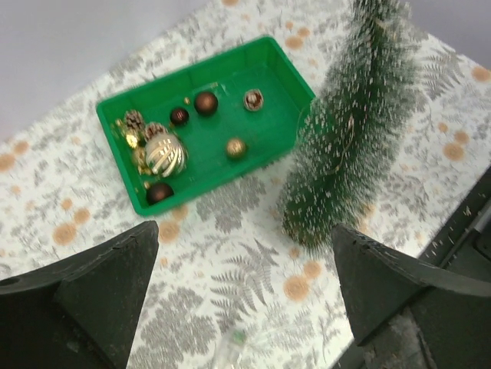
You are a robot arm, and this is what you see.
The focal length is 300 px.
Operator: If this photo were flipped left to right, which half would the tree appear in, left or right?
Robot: Left
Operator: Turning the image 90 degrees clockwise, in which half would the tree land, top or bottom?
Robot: Bottom
